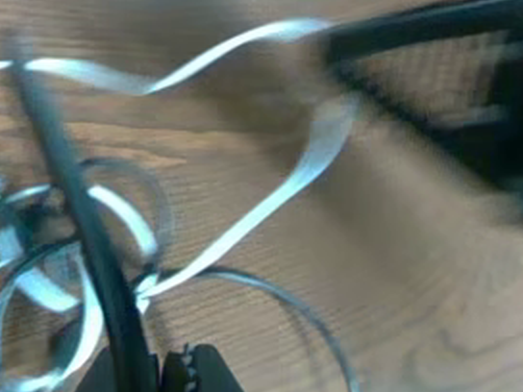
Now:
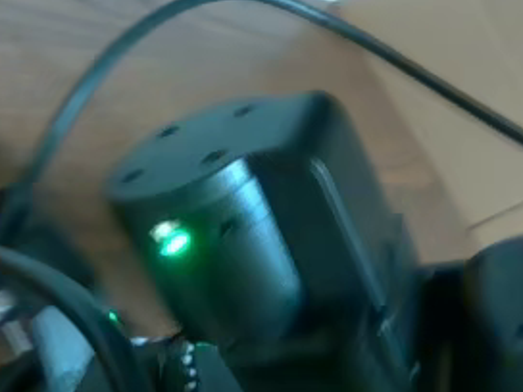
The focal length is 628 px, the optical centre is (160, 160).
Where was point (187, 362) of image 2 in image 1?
on the gripper
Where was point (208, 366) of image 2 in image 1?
on the gripper
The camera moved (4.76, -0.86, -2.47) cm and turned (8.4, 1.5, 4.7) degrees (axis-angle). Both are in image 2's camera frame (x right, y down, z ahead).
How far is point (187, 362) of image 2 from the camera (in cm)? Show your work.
In image 1: it moves with the camera, so can't triangulate
Estimated depth ≈ 8.7 cm
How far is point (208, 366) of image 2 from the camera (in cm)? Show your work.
In image 1: it moves with the camera, so can't triangulate
Estimated depth ≈ 8.4 cm
